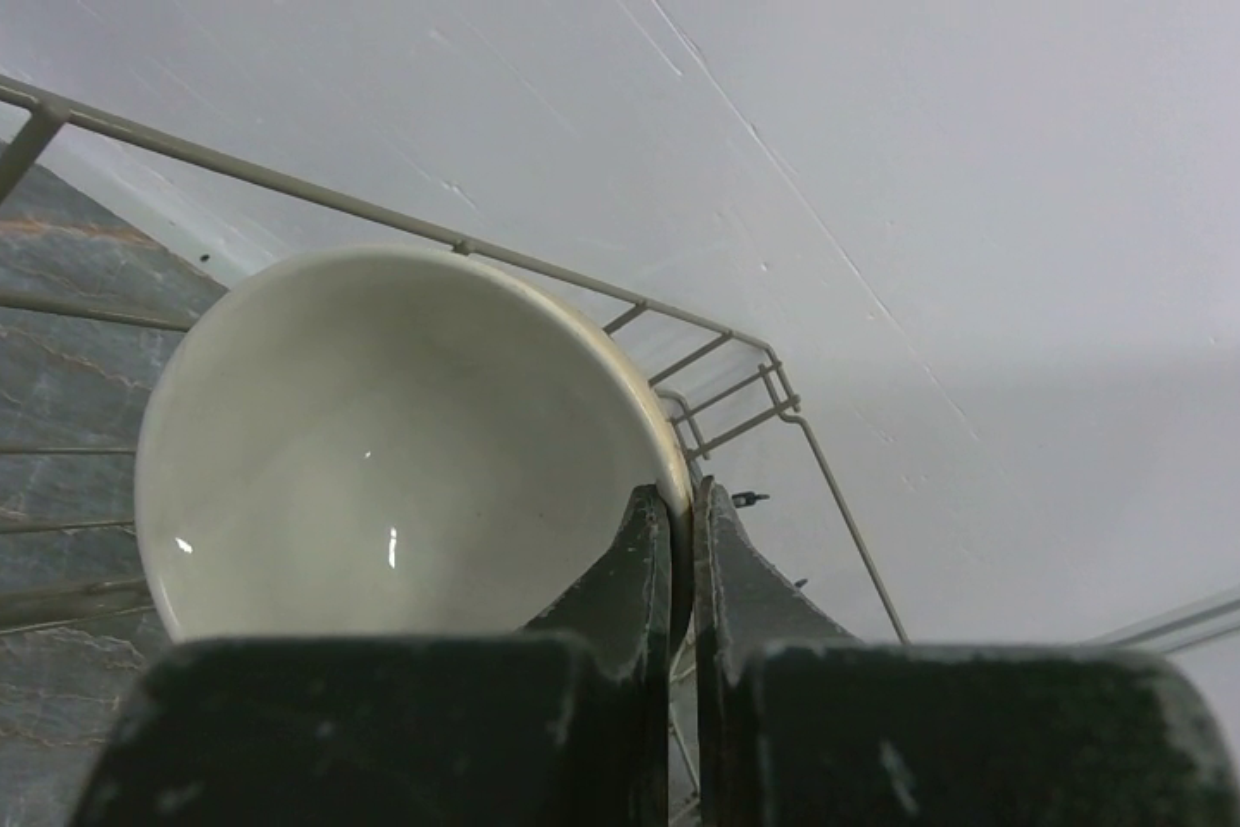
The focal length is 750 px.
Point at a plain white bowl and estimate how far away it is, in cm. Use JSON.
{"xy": [405, 431], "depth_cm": 17.0}
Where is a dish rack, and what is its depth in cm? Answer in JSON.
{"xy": [11, 612], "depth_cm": 23.0}
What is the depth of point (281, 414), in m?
0.160
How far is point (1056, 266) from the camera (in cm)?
43.1
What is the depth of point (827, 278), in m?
0.428
